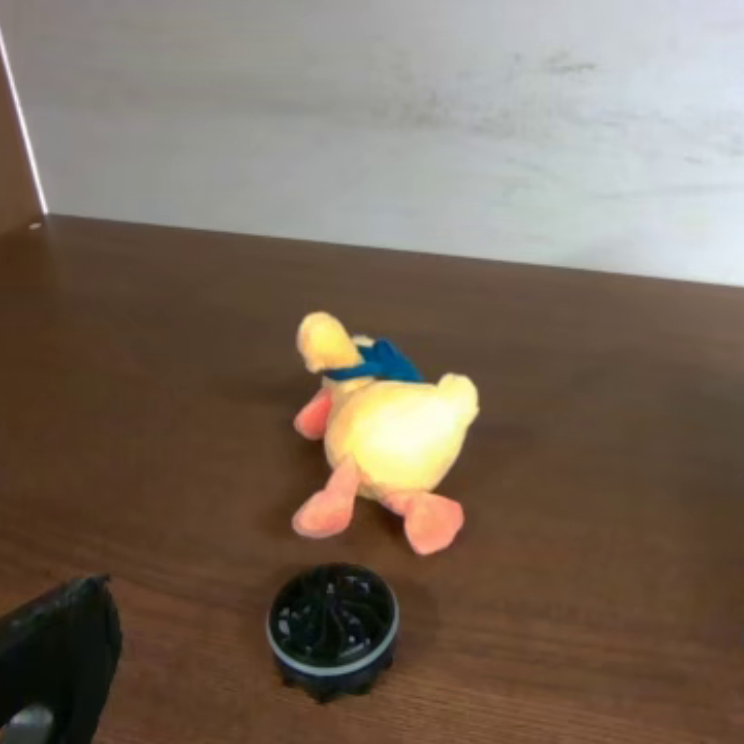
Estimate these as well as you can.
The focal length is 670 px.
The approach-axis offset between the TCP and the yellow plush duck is 209mm.
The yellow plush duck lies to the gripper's left.
